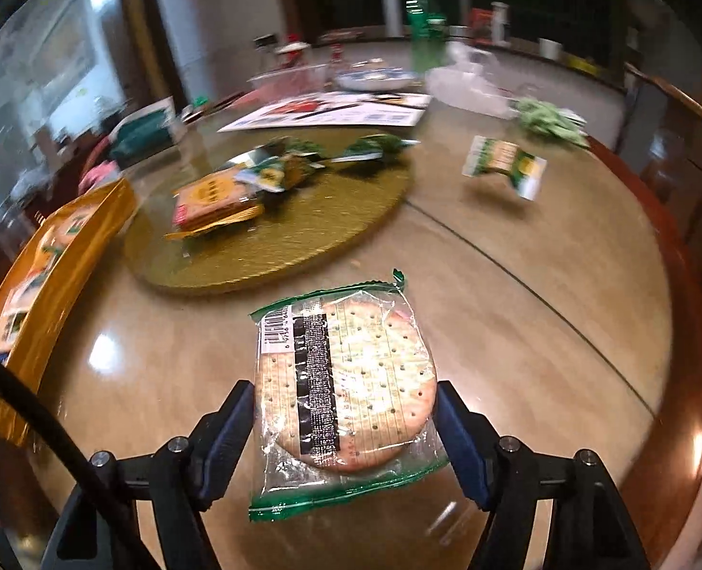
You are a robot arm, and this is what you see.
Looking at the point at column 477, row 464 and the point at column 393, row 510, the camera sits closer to the point at column 477, row 464.
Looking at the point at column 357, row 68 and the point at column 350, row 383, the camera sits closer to the point at column 350, row 383.
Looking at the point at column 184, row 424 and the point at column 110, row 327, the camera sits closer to the point at column 184, row 424.
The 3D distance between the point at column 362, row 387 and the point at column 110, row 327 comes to 247 mm.
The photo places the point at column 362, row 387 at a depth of 103 mm.
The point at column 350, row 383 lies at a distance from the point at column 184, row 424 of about 120 mm.
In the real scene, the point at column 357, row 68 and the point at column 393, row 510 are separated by 788 mm, point to point.
